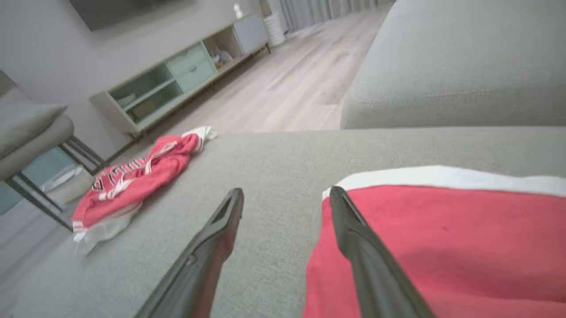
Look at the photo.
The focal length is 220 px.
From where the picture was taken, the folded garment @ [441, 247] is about 11 cm away.
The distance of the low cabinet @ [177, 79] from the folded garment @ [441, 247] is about 227 cm.
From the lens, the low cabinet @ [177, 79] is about 192 cm away.
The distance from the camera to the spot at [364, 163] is 25 cm.
